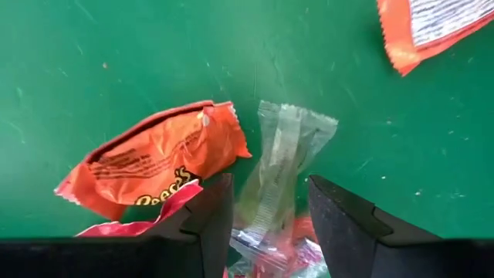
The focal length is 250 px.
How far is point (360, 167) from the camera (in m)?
0.127
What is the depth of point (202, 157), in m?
0.110
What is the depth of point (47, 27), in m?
0.121
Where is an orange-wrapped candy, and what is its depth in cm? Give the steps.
Position in the image: (186, 143)
Endpoints: (73, 201), (236, 117)
Size in pixels = √((236 - 73)² + (201 - 117)²) = 183 px
True size ≈ 7.6 cm
Distance from the camera = focal length · true size / size in pixels = 250 · 7.6 / 183 = 10.4 cm
